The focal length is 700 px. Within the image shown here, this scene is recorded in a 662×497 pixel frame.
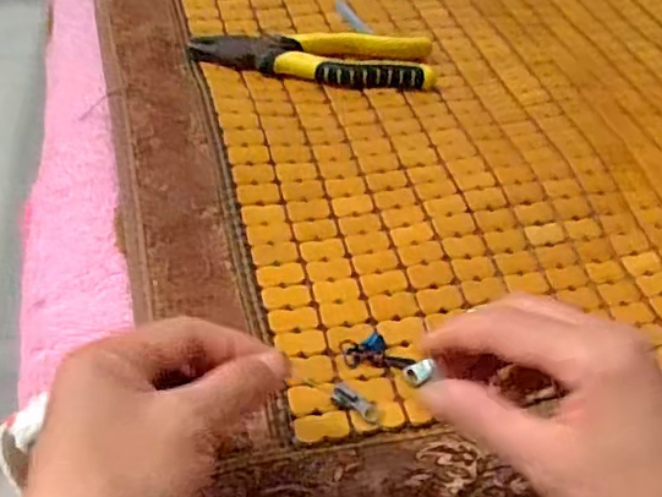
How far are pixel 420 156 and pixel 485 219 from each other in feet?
0.23

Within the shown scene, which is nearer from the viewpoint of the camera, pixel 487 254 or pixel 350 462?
pixel 350 462

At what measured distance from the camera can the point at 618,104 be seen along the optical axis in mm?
555

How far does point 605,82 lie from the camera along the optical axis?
578 mm

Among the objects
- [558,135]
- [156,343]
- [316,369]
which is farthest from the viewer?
[558,135]

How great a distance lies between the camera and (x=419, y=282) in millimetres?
417

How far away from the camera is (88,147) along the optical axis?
19.36 inches

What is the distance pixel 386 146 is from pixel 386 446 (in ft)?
0.76

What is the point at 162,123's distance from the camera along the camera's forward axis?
0.48 meters

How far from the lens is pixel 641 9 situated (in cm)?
67.2

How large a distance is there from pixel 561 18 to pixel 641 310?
0.34 m

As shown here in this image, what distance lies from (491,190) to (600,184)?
3.34 inches

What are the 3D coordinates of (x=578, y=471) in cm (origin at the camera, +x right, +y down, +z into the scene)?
(8.4, 7.6, 23.5)

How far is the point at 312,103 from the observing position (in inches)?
20.77

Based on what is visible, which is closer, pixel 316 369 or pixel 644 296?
pixel 316 369

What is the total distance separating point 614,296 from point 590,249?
0.04 m

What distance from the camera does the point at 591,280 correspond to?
17.23 inches

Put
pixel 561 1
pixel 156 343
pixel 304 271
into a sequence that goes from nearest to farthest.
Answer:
1. pixel 156 343
2. pixel 304 271
3. pixel 561 1

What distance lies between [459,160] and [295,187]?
11.8 cm

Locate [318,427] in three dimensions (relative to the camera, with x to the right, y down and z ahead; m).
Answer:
(-0.006, 0.090, 0.351)

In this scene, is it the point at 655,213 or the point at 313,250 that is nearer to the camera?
the point at 313,250

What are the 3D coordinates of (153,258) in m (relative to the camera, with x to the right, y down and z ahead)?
(-0.104, 0.006, 0.417)

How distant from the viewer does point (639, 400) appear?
0.762ft
